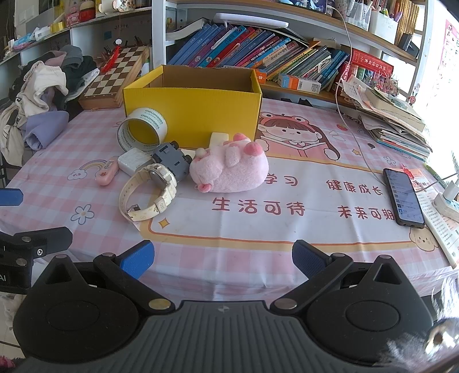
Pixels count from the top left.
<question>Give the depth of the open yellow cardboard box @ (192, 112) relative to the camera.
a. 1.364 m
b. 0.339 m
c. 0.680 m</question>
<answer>b. 0.339 m</answer>
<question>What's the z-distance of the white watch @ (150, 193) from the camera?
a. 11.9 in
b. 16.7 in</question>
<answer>a. 11.9 in</answer>
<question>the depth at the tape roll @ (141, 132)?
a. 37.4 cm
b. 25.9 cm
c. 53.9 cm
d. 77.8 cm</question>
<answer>a. 37.4 cm</answer>
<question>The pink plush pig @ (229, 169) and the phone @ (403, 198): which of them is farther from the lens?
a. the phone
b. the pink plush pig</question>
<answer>a. the phone</answer>
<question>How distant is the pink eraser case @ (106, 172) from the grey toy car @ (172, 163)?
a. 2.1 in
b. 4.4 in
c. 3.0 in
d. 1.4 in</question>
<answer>b. 4.4 in</answer>
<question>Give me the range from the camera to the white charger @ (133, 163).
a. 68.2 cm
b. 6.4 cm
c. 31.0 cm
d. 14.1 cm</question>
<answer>c. 31.0 cm</answer>
